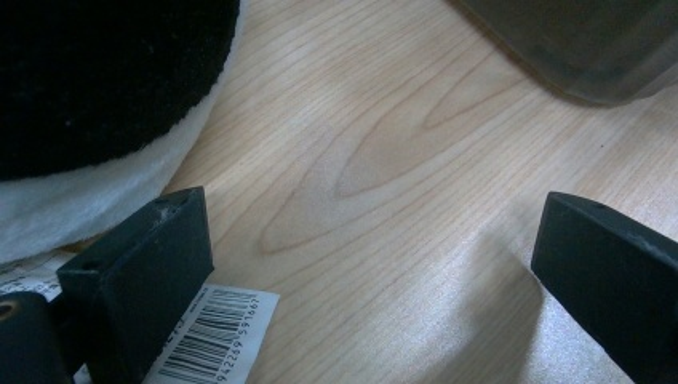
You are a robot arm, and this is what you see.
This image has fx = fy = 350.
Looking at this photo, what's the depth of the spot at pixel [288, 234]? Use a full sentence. The spot at pixel [288, 234] has a depth from the camera of 10.1 centimeters.
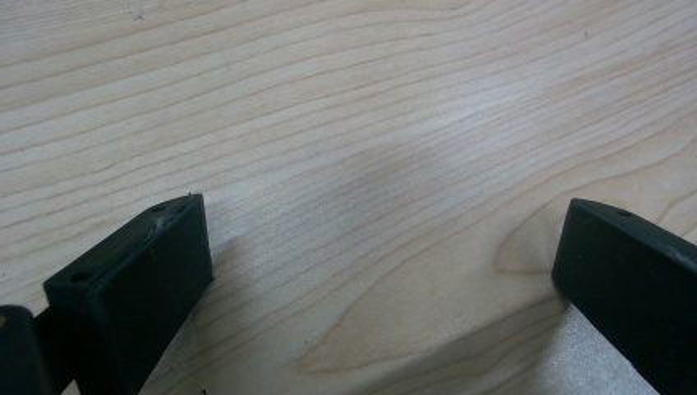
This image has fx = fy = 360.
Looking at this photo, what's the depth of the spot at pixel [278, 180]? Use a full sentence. The spot at pixel [278, 180] has a depth from the camera of 10.9 centimeters.
